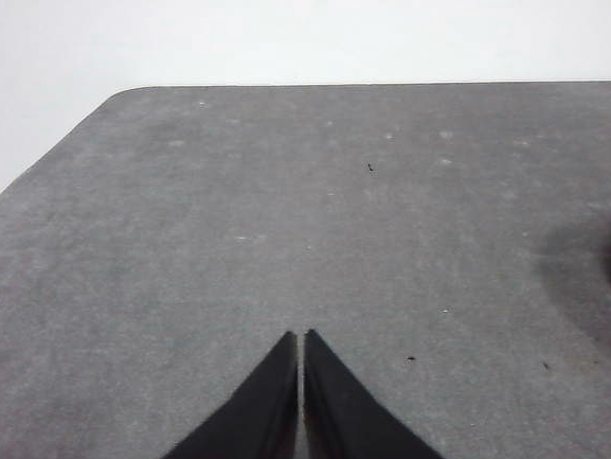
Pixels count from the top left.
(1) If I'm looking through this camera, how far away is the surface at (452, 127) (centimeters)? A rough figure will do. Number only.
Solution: 56
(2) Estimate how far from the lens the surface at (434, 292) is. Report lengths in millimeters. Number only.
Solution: 316
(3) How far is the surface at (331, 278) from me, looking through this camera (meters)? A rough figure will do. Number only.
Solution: 0.33
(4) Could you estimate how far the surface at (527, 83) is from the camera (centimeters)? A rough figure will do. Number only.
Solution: 70
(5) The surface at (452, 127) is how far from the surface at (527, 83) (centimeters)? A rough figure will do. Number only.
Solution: 22
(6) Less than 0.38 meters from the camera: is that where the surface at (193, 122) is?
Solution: no
